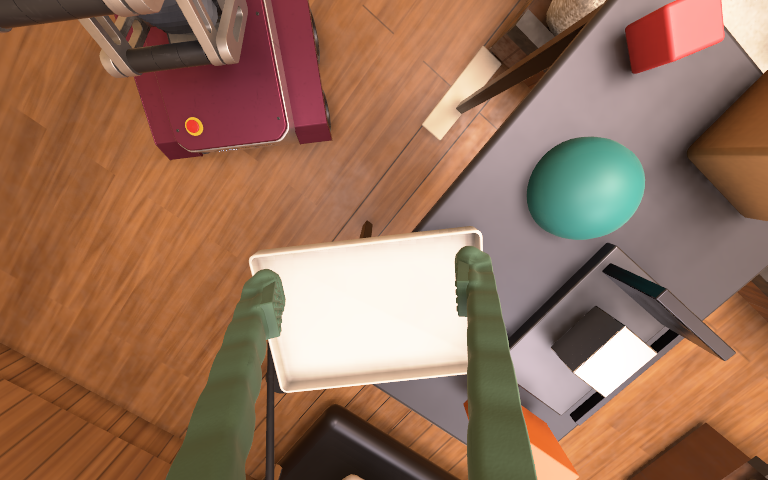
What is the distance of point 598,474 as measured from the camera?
1.53 metres

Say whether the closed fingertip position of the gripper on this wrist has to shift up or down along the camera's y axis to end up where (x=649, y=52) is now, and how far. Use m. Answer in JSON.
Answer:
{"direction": "up", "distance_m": 0.209}

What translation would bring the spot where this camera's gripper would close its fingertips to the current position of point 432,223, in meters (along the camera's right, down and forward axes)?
(0.069, -0.042, 0.199)

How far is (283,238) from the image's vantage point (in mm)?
1180

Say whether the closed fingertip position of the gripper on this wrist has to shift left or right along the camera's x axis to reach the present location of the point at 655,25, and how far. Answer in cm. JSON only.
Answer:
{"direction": "right", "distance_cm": 26.7}

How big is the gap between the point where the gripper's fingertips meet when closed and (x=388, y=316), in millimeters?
243

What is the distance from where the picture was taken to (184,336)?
1292 mm

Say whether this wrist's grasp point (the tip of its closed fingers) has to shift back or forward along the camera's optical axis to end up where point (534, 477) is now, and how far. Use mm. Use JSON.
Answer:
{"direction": "back", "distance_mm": 119}

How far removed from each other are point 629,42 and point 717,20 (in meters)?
0.06

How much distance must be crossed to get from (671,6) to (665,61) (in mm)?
44

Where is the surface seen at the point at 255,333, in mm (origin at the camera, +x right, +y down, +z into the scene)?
(-49, 36, 114)

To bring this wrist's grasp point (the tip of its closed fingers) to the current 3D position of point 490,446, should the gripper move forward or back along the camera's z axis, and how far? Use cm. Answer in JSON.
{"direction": "back", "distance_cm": 11.3}

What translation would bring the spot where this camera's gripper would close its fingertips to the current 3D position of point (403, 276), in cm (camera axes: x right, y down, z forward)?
(3.4, 2.6, 21.4)

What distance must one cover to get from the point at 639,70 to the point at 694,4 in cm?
5.8

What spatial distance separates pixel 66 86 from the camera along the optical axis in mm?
1027

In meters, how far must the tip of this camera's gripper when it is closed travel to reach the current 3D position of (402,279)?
0.22

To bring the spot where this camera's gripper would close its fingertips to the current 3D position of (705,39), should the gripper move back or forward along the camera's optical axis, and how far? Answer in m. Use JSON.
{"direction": "forward", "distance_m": 0.105}

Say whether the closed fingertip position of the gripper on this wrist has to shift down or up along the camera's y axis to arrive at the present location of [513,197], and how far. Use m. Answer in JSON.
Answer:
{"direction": "up", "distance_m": 0.073}

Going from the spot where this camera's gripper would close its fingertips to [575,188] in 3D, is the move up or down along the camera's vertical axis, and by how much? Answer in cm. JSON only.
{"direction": "up", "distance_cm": 7.5}

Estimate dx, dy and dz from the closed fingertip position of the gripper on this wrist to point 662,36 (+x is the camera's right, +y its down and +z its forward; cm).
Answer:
(27.1, -21.3, 11.0)
